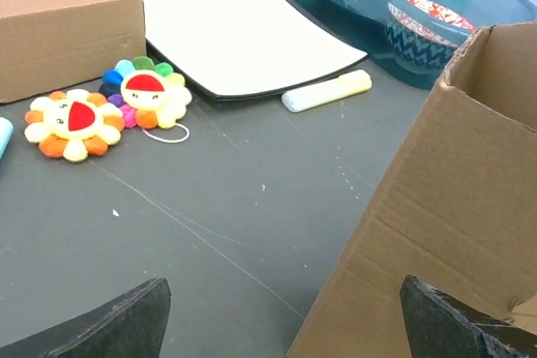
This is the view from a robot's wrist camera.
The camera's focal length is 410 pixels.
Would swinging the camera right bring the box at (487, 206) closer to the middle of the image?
yes

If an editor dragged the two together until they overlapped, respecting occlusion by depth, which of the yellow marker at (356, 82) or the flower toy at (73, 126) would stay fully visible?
the flower toy

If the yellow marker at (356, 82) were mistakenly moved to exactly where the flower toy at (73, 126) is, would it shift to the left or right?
left

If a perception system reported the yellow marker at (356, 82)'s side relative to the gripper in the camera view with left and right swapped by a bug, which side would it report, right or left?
left

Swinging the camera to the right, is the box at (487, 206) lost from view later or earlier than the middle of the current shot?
later

